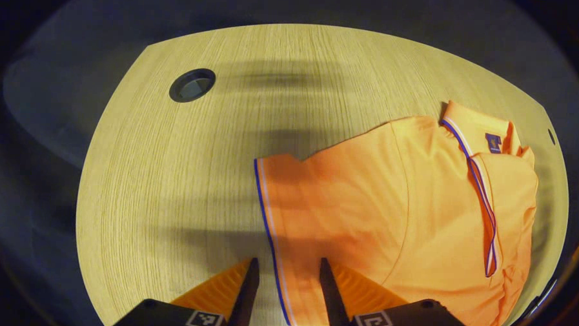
Operator: how much farther is the point at (326, 77) compared to the orange polo shirt located at (392, 208)
(Unit: cm) Round it. Leave out the unit.
Robot: 5
Operator: Now find how far the counter located at (179, 183) is from the orange polo shirt located at (392, 208). (Unit: cm) Round it. Leave out the unit.
Robot: 18
Operator: Please report the distance between the lens and the counter located at (179, 183). (Unit: cm) Round it. Leave out the unit.
Robot: 16
Operator: What's the depth of the point at (345, 219) in this frame in cm? Round it. Leave out the unit.
Robot: 15
Operator: What distance is there between the point at (325, 273) and the point at (268, 65) in cm? Round it. Leave out the unit.
Robot: 23
Operator: How far is the point at (325, 273) from where the picture was taken in cm? Round it. Leave out the unit.
Robot: 12
Operator: For this image, is the point at (269, 208) less than 10 centimetres away from the camera? Reply YES or NO.
Robot: NO
